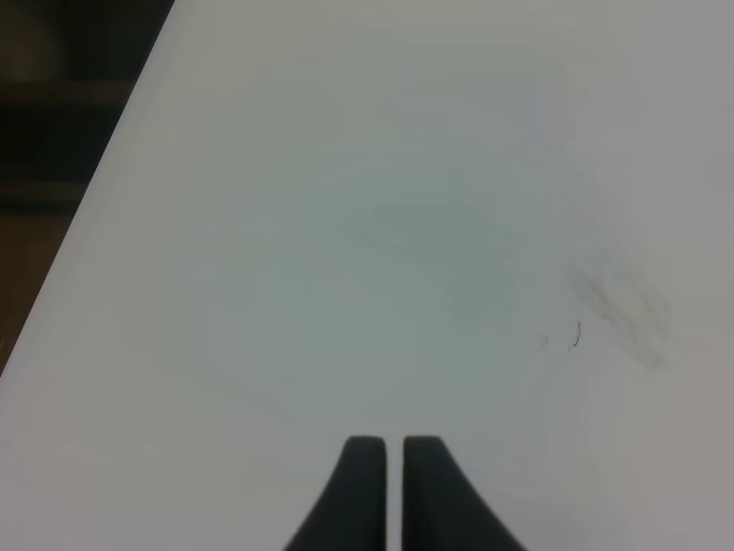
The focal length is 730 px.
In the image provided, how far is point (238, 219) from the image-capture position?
1.409 ft

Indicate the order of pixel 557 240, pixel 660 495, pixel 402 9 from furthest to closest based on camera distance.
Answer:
pixel 402 9, pixel 557 240, pixel 660 495

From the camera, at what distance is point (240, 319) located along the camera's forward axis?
39.4 centimetres

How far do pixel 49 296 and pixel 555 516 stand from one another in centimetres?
29.5

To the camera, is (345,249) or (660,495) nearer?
(660,495)

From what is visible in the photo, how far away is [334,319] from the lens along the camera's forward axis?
386 mm

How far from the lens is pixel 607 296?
0.371 metres

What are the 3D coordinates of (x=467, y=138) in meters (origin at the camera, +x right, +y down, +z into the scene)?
(0.060, -0.082, 0.438)

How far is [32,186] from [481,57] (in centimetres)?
119.1

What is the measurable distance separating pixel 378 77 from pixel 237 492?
270 millimetres

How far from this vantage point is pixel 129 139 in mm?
475

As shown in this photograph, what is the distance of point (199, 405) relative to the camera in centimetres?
37.2

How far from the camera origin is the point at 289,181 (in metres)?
0.439

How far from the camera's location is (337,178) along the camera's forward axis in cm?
43.5

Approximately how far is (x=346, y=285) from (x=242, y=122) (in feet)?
0.469

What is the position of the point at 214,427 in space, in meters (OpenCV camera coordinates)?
(-0.075, 0.075, 0.365)

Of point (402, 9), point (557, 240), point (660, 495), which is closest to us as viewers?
point (660, 495)

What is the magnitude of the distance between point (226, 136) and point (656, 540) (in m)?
0.328

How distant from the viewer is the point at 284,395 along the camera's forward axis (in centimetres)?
36.8

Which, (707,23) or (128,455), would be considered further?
(707,23)

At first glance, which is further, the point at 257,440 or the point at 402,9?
the point at 402,9

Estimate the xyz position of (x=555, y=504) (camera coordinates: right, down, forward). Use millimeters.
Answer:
(83, 100, 323)

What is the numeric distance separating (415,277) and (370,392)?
6.8 cm
